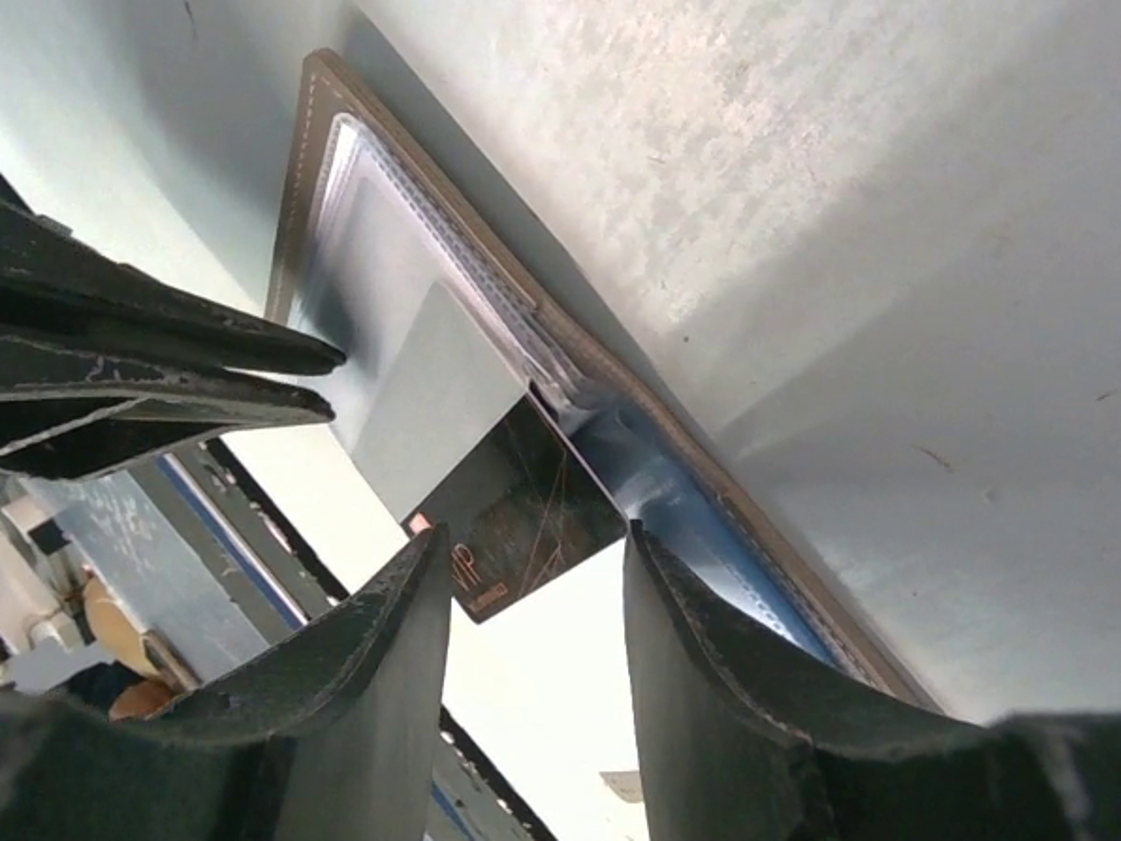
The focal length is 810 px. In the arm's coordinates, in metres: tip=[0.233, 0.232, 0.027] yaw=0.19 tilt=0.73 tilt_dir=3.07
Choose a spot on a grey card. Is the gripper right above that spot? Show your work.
Grey card: pixel (433, 396)
Where the gripper would land: (563, 520)
Gap right in the picture ~ -0.035 m
Gap up in the picture ~ 0.012 m
Picture right, in the arm's axes = (cos(yaw), sin(yaw)) = (cos(0.19), sin(0.19)) = (0.982, 0.189)
Picture up, in the arm's axes = (-sin(yaw), cos(yaw)) = (-0.189, 0.982)
Move = gap right * picture right + gap up * picture up = -0.035 * (0.982, 0.189) + 0.012 * (-0.189, 0.982) = (-0.037, 0.005) m
New position = tip + move = (0.233, 0.232) + (-0.037, 0.005) = (0.196, 0.237) m
Distance to move = sqrt((-0.037)**2 + 0.005**2) = 0.037 m
Lined up (within 0.02 m)? 0.037 >= 0.02, so no
